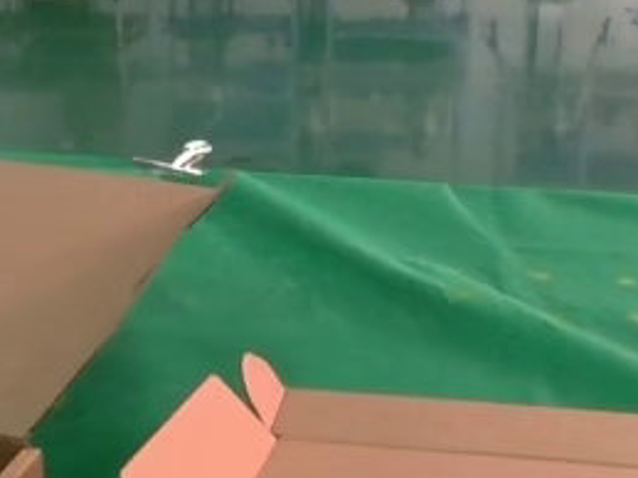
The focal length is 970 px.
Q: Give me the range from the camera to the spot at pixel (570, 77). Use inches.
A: 135.1 inches
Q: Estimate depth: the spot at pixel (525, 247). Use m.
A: 0.700 meters
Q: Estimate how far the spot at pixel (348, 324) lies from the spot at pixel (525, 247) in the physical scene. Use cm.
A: 17.1 centimeters
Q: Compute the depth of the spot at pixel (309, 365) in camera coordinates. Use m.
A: 0.561 meters
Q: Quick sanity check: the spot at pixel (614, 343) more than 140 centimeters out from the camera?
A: No
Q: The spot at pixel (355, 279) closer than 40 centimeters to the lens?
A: No
